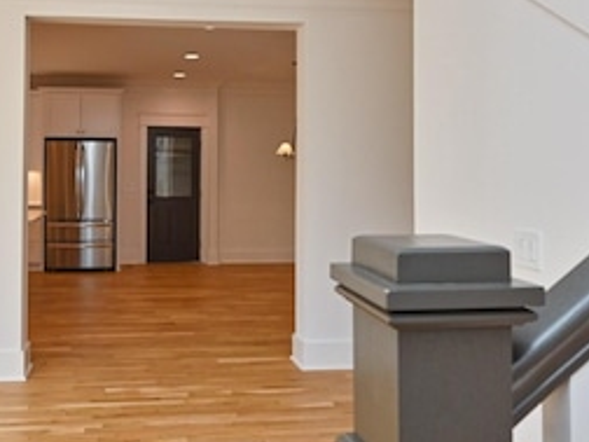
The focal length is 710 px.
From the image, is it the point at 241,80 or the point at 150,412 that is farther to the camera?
the point at 241,80

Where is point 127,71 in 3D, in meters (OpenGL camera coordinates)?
(-2.02, 1.80, -8.25)

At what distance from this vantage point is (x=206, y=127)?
30.8 feet

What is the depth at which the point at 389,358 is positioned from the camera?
0.69m

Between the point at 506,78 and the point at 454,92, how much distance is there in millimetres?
316

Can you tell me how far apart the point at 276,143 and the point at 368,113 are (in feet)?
17.0

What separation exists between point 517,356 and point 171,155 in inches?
350

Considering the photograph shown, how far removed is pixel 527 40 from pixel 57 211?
712cm

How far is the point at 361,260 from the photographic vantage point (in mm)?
753

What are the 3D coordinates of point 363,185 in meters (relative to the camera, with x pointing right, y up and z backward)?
(0.41, 0.24, -4.67)

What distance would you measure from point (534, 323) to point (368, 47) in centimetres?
405

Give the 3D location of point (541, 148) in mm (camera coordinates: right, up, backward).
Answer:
(707, 223, -2233)

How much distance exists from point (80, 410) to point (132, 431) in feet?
1.34

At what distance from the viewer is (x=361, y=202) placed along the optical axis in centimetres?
467

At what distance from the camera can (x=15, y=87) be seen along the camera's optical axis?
12.9 feet

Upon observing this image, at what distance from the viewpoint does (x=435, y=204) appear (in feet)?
9.40

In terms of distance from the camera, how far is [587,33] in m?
2.01

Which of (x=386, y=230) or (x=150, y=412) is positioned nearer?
(x=150, y=412)

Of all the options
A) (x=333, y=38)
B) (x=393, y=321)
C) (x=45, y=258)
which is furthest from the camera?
(x=45, y=258)

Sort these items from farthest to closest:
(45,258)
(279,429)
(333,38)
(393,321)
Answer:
(45,258)
(333,38)
(279,429)
(393,321)

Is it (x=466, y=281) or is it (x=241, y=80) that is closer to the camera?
(x=466, y=281)

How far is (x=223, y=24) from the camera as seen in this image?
170 inches

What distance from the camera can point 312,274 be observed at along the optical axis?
4.58 m
